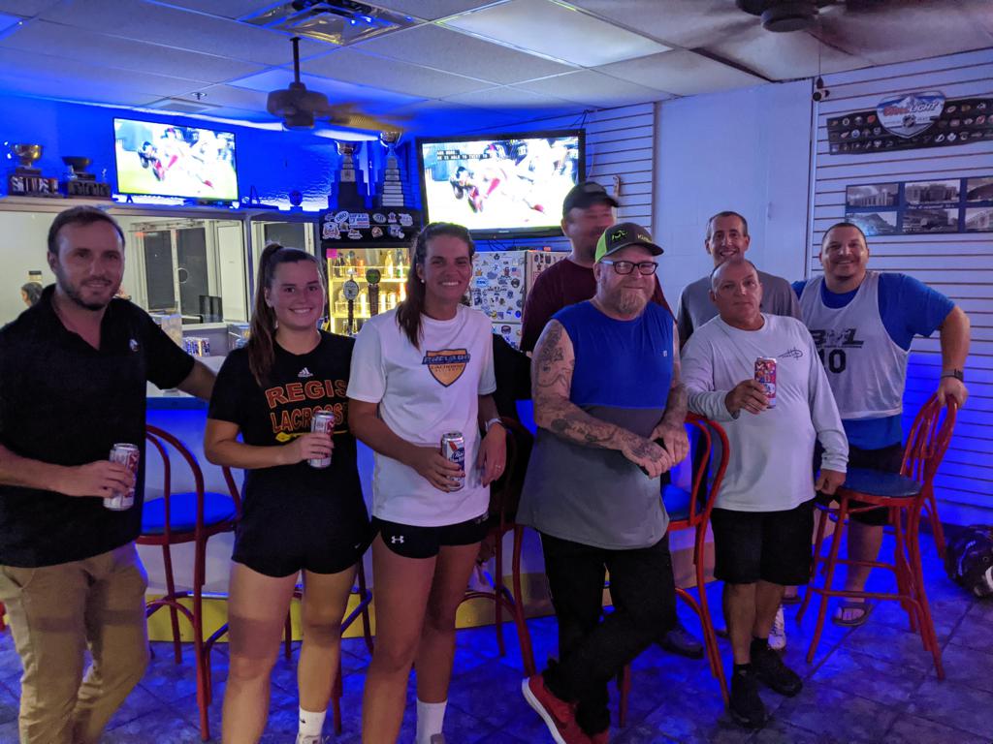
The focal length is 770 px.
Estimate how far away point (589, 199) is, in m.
2.85
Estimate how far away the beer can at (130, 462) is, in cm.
189.0
